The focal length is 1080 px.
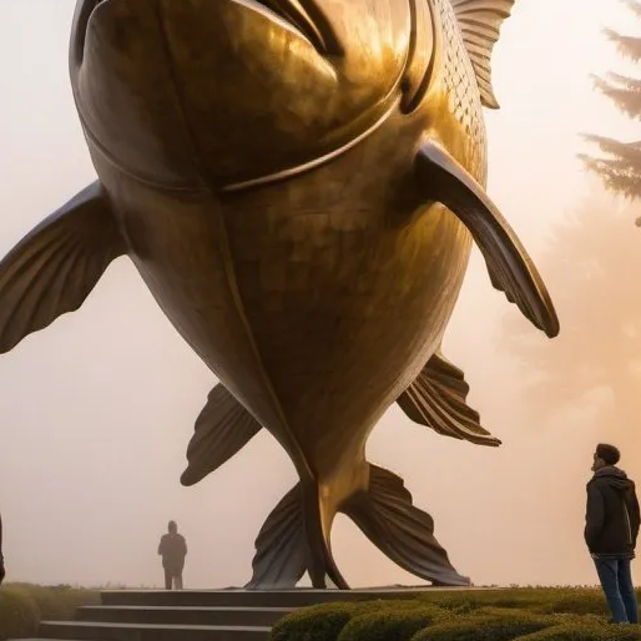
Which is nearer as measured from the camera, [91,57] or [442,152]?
[91,57]

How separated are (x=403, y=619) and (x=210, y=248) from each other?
2.50 meters

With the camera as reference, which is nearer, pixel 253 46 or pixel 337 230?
pixel 253 46

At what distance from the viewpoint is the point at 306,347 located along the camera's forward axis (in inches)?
276

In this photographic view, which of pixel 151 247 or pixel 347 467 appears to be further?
pixel 347 467

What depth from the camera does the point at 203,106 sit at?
16.5ft

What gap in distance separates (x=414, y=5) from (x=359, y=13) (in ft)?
2.61

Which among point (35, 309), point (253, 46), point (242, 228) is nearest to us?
point (253, 46)

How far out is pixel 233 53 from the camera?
4.76 metres

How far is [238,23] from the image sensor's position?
15.4ft

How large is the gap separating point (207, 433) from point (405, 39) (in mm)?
4838

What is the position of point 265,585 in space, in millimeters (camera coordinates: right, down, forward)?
(-518, 2370, 10042)

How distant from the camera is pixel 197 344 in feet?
23.6

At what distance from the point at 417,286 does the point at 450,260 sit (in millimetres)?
578

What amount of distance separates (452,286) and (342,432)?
136 centimetres

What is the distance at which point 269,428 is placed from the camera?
7930 millimetres

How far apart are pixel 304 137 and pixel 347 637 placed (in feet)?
10.3

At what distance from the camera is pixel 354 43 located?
535 cm

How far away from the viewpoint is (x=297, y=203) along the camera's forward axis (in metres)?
5.97

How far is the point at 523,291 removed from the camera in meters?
6.25

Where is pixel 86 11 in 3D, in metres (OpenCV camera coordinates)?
(-1.16, -1.53, 5.15)

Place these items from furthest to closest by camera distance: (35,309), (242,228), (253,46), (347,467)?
1. (347,467)
2. (35,309)
3. (242,228)
4. (253,46)

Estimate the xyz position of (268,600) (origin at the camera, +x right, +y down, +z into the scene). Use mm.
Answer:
(-477, 2462, 9890)
